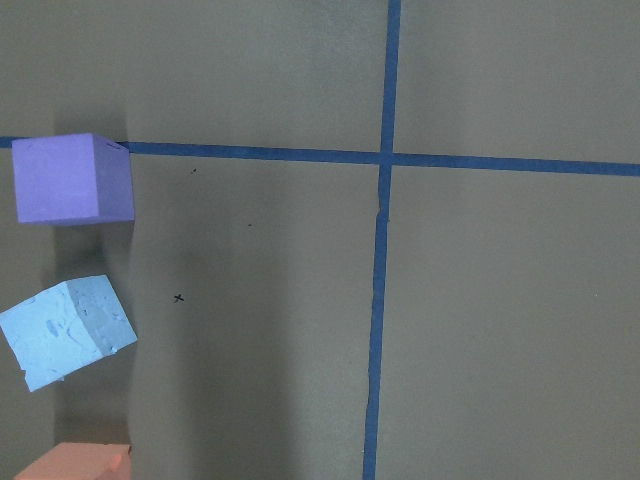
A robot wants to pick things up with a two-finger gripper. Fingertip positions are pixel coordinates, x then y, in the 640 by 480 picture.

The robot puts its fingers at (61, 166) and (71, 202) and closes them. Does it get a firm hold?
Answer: No

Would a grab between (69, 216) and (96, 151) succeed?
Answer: No

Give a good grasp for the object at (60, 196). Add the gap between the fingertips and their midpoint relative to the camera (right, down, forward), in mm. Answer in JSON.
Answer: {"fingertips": [[80, 238], [81, 126]], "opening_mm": 86, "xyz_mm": [-185, -43, 355]}

